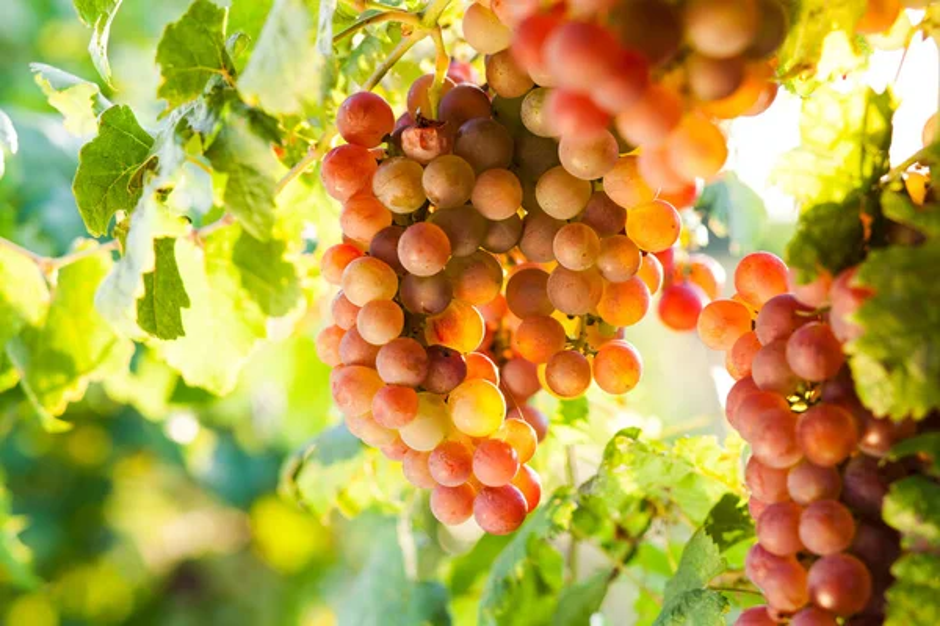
nearer to lens (the grape leaf seen at [213, 316] / the single grape seen at [827, 434]) = single grape
nearer to lens (the spot at pixel [776, 442] / the shaded leaf seen at [110, 169]) = spot at pixel [776, 442]
nearer to lens (the spot at pixel [68, 337] / the translucent grape seen at [477, 407]) = translucent grape seen at [477, 407]
viewer distance to the spot at pixel [124, 151] (cm) = 47.0
range to the spot at pixel [494, 496] (cm) = 43.0
real distance the shaded leaf seen at [110, 169] to the grape leaf seen at [213, 316] (cm) = 8.0
